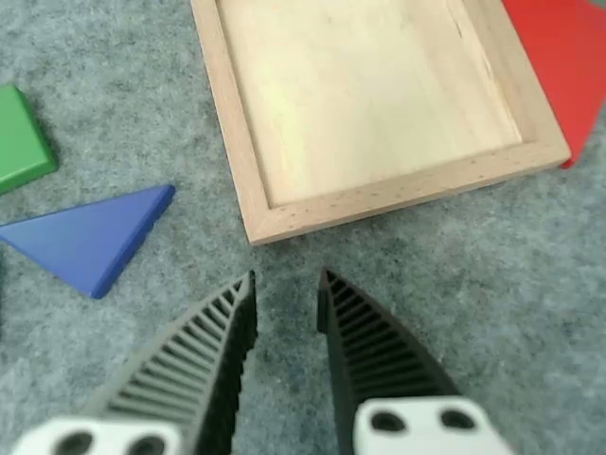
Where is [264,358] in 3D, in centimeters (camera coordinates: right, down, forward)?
(-1.3, 4.5, 14.7)

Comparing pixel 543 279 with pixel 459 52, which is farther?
pixel 459 52

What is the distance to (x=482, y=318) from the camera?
5.89 inches

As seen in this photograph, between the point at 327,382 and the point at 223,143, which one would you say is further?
the point at 223,143

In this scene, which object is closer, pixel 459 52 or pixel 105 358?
pixel 105 358

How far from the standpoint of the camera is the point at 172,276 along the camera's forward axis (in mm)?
155

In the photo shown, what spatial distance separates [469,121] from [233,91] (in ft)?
0.303

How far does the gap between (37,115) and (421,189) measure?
0.154 metres

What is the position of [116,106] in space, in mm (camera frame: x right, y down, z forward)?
(-75, -49, 174)

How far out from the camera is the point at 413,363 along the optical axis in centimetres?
9.1

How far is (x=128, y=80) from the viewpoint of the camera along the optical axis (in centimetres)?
17.7

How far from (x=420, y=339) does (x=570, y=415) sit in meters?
0.054

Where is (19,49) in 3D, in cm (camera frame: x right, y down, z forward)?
(-12.1, -7.6, 18.2)

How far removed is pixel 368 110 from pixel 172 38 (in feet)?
0.291

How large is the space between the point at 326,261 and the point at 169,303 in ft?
0.191

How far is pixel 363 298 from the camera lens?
4.51 inches

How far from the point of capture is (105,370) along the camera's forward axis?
14.7 cm

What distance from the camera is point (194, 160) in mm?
167

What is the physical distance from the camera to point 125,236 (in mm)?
151

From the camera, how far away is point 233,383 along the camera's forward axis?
9.9 centimetres

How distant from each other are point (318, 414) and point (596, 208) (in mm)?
126
